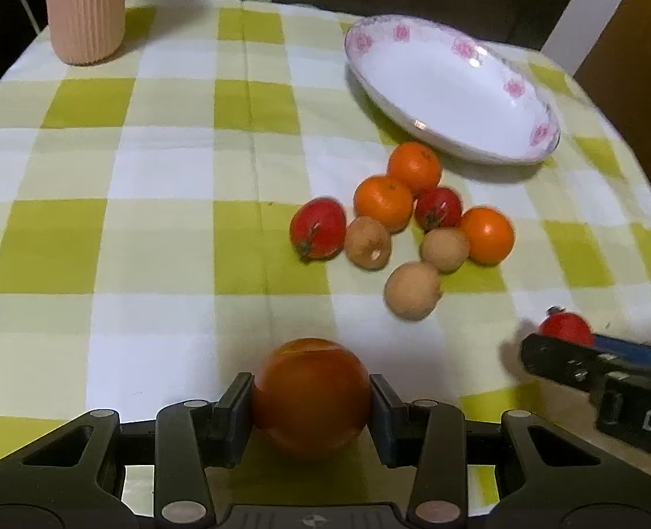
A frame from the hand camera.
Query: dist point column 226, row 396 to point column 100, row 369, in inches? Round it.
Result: My estimate is 3 inches.
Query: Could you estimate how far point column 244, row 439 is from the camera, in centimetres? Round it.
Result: The depth is 12 centimetres.
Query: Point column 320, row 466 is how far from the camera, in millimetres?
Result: Maybe 163 millimetres.
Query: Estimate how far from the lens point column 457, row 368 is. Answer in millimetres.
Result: About 207 millimetres.
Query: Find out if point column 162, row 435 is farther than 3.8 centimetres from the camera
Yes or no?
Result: yes
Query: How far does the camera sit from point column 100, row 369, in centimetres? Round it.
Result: Looks like 16 centimetres.
